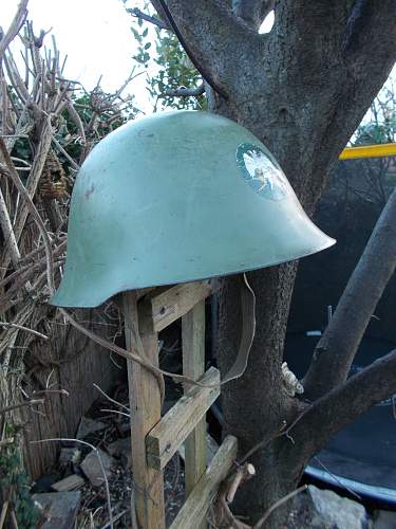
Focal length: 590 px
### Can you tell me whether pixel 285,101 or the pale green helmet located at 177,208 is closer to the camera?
The nearer one is the pale green helmet located at 177,208.

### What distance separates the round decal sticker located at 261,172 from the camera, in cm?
58 centimeters from the camera.

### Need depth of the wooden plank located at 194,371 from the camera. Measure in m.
Looks like 0.83 meters.

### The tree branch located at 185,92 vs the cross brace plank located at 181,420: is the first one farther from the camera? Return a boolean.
True

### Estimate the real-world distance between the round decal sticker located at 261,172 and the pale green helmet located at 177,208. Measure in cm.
~10 centimeters

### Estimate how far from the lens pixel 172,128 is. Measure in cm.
Roughly 57 centimeters.

